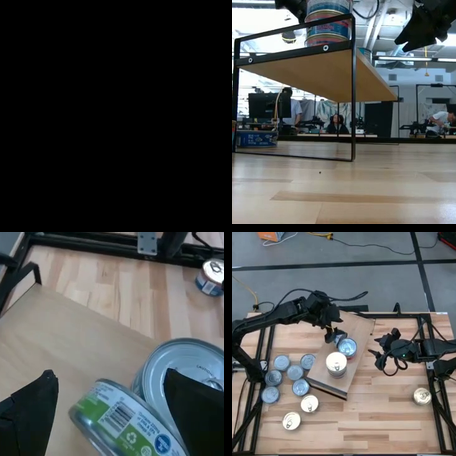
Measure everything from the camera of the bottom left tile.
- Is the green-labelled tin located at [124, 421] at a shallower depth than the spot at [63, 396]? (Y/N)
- Y
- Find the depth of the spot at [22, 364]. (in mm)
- Maybe 205 mm.
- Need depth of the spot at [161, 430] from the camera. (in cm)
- 11.1 cm from the camera.
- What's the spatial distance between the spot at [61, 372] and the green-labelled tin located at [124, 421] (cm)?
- That's roughly 11.6 cm.
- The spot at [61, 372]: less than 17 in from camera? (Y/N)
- Y
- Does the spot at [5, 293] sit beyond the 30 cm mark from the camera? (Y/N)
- N
